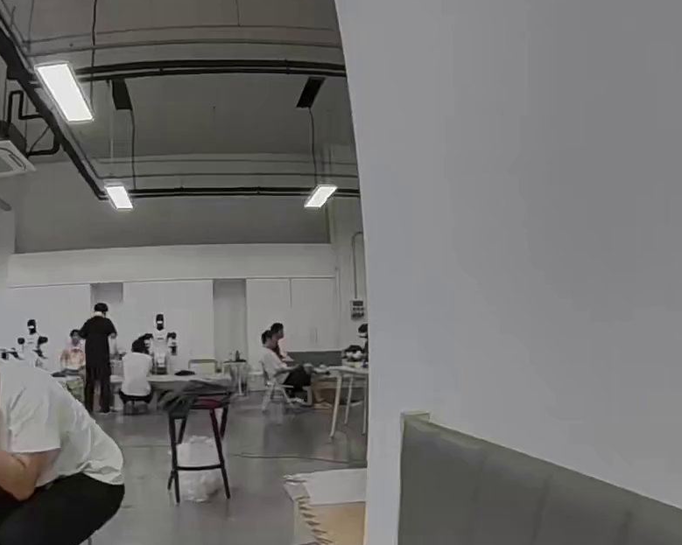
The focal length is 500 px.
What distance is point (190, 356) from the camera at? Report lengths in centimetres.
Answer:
796.6cm.
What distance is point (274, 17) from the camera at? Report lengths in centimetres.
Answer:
623.3cm.
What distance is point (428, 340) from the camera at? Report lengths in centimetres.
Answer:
114.3cm.
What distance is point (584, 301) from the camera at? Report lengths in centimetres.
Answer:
64.4cm.
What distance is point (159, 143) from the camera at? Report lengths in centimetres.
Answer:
898.3cm.
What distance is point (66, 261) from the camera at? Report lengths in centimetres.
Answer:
760.2cm.
